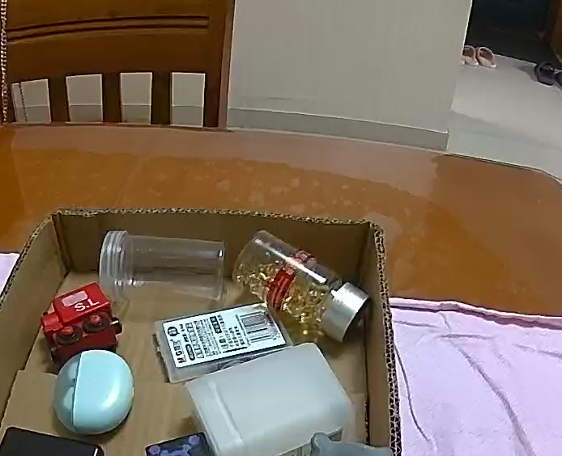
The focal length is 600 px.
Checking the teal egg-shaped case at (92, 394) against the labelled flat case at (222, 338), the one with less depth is the teal egg-shaped case.
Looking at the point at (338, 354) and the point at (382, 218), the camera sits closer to the point at (338, 354).
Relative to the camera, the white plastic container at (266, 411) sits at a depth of 31.5 centimetres.
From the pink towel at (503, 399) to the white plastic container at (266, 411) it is 18.7 centimetres.
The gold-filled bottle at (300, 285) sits 40.1 centimetres from the camera.
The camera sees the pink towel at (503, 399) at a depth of 39.6 centimetres.
